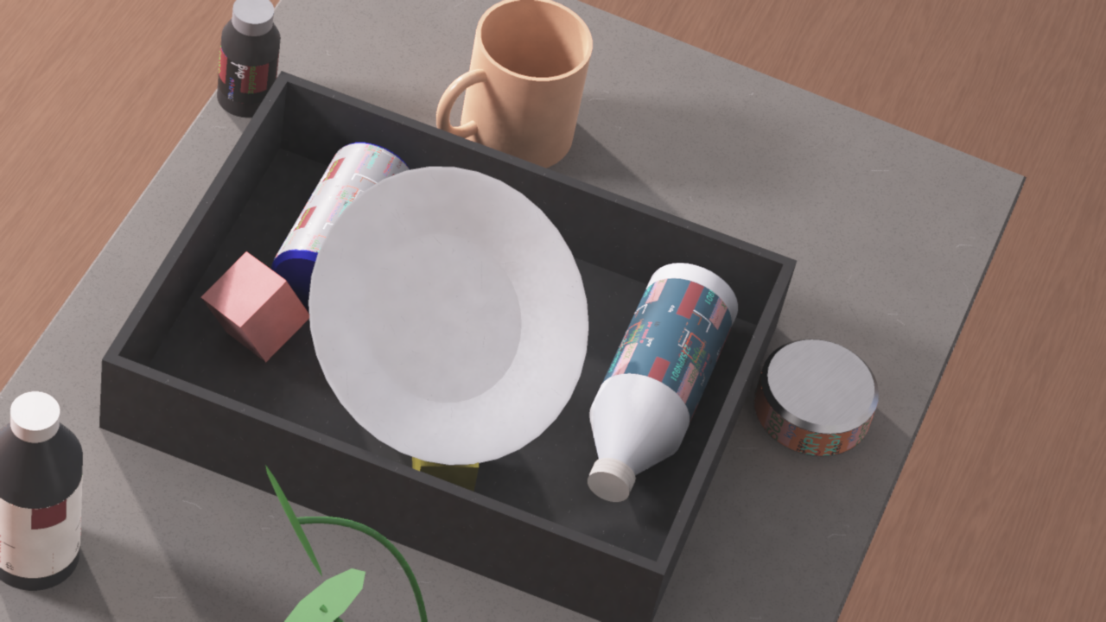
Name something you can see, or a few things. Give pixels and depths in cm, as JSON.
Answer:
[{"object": "mug", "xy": [518, 100], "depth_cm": 218.9}, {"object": "bottle", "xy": [248, 57], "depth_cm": 219.3}]

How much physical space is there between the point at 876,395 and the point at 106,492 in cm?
54.4

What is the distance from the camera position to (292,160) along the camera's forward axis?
2.218 metres

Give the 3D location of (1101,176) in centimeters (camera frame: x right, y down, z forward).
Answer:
(64.2, -15.7, 349.7)

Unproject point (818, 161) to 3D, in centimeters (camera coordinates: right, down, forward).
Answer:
(20.5, -11.5, 229.8)

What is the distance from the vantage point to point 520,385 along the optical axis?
2048mm

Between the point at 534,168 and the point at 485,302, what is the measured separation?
14.0 cm

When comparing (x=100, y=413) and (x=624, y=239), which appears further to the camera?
(x=624, y=239)

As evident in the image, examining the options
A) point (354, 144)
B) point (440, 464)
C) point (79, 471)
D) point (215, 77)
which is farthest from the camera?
point (215, 77)

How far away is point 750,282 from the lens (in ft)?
7.051

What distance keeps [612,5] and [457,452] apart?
1.625m

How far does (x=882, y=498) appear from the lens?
2098 millimetres

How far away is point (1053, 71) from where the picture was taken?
3.599 meters

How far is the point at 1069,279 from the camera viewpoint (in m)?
3.385

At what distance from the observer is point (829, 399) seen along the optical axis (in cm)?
210.2

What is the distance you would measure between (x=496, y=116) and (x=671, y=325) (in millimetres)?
237

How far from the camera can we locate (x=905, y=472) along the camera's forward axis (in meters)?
3.175

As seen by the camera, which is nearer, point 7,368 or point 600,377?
point 600,377
